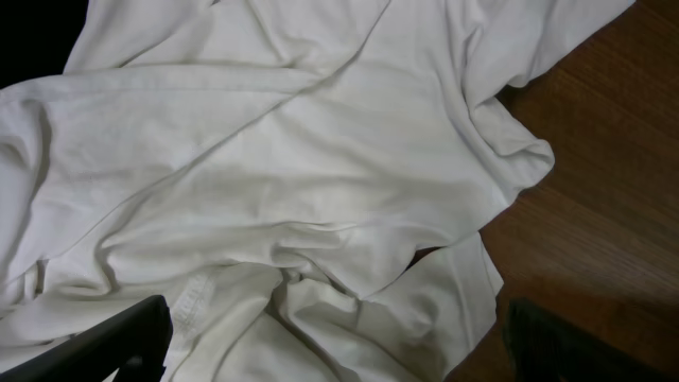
[request] Work out how far the white garment at (x=297, y=181) is from the camera's viewpoint.
A) 20.0 cm B) 9.7 cm
[reply] A
[request] camera to pixel (x=264, y=181) distance pls
A) 9.8 cm B) 19.8 cm
[reply] B
[request] Is the gap between the camera and the black cloth at (x=31, y=31) smaller than 40 cm?
A) No B) Yes
[reply] B
[request] Could you estimate how far pixel (x=436, y=264) is from the camera?
A) 38.6 cm B) 21.4 cm
[reply] B
[request] Can you tell how far pixel (x=185, y=210) is from the camera?
A) 18.2 cm B) 135.9 cm C) 69.5 cm D) 35.6 cm
[reply] A
